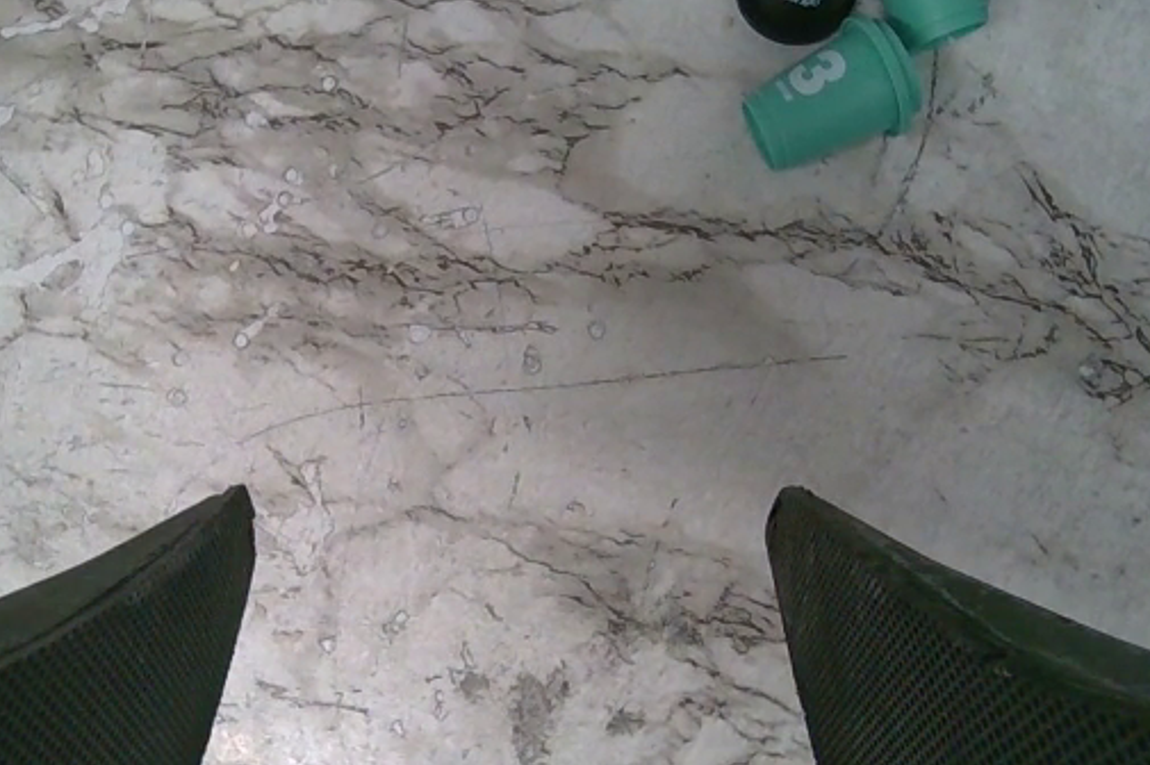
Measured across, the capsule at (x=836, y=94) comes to 2.8 cm.
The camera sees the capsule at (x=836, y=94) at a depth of 24.7 cm.
